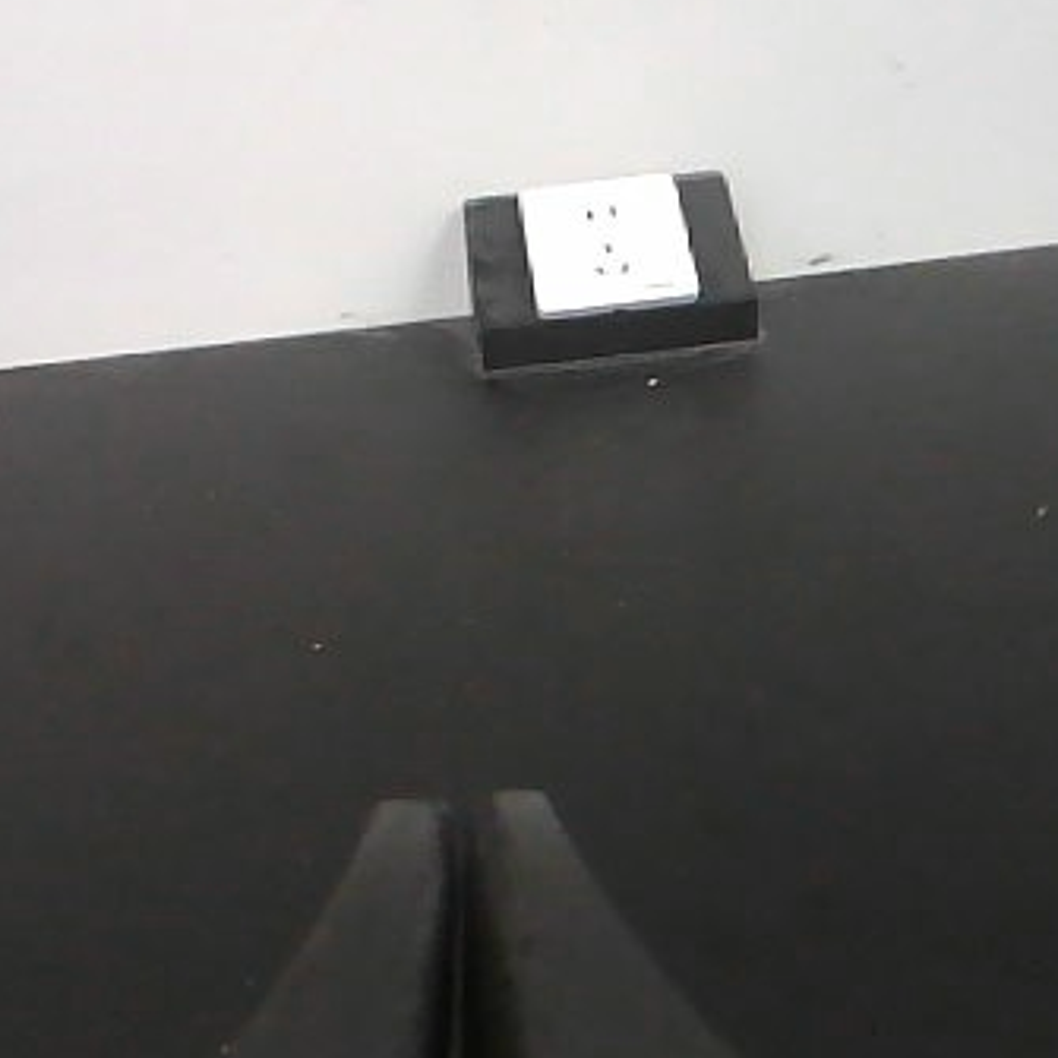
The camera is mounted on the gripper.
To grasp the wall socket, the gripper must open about 85mm.
